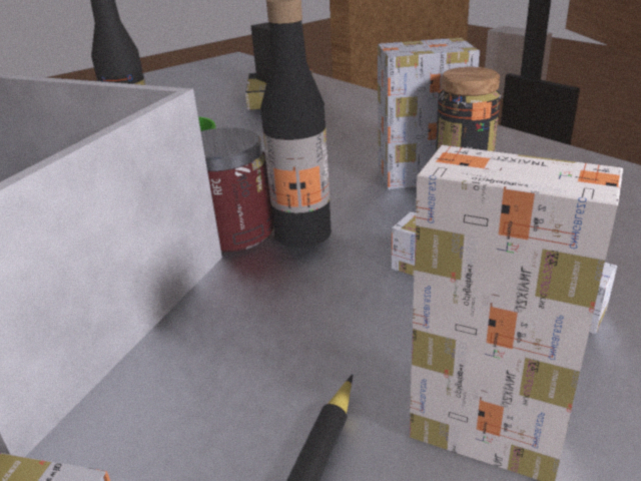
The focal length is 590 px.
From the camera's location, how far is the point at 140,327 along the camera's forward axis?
19.08 inches

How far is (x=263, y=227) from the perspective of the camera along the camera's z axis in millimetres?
599

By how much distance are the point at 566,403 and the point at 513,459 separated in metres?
0.060

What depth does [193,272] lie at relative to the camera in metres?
0.546

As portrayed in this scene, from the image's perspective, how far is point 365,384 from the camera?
428mm

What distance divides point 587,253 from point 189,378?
0.982 feet

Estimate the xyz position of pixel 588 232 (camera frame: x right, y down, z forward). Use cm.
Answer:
(12.1, -0.3, 26.3)

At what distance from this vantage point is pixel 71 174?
1.285ft

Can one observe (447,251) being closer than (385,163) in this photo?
Yes

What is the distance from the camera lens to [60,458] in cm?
38.8

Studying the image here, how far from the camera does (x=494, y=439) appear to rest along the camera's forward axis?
35.1 centimetres

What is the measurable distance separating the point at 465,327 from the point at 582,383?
154 mm

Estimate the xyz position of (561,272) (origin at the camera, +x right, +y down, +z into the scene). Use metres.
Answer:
(0.115, 0.015, 0.278)

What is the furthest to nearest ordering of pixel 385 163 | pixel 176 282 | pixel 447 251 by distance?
pixel 385 163, pixel 176 282, pixel 447 251

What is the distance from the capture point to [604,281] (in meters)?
0.443

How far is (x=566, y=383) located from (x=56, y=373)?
0.325 m

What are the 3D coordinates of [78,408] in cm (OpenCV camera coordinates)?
(-17.3, 12.0, 42.6)

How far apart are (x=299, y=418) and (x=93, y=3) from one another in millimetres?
593

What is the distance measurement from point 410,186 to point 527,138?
22.5cm

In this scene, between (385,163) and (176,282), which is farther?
(385,163)

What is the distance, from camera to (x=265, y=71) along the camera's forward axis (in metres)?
1.000

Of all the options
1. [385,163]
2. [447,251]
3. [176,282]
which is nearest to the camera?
[447,251]
